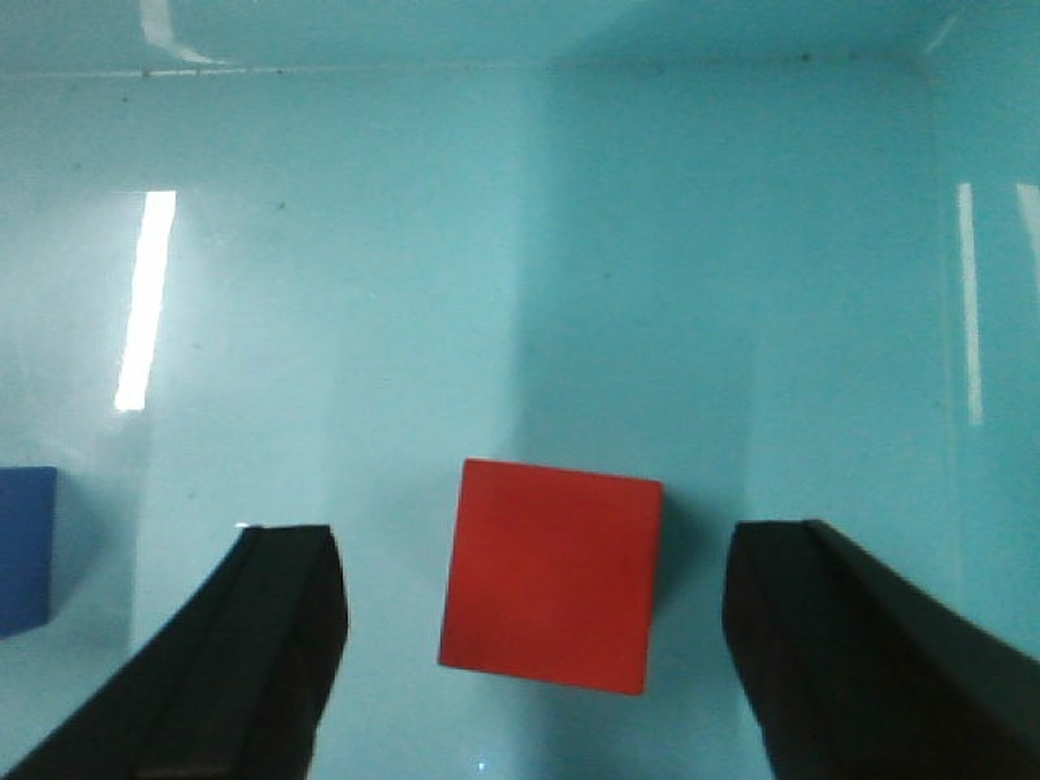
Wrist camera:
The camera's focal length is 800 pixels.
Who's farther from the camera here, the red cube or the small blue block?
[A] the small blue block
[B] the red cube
[A]
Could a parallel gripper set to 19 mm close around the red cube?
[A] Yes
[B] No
[B]
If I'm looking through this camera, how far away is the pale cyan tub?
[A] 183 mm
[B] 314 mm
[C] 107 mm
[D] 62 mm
[A]
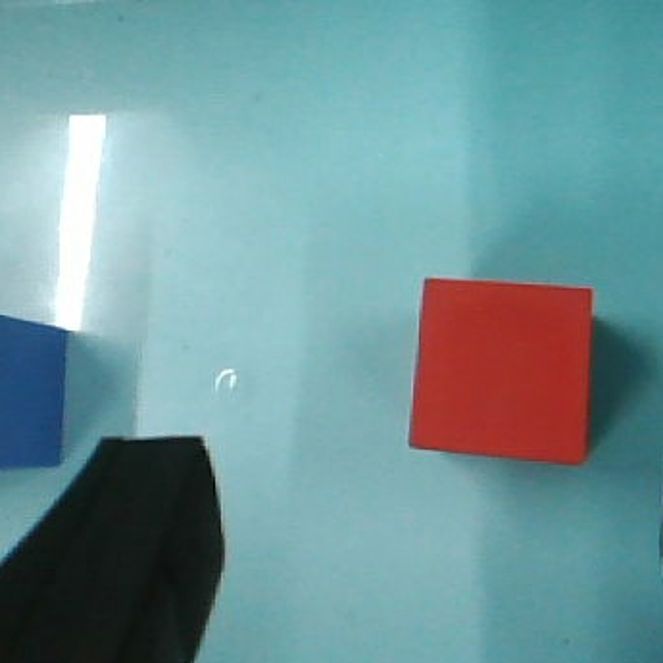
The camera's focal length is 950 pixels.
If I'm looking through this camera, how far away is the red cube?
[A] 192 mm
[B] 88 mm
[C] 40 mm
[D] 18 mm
[A]
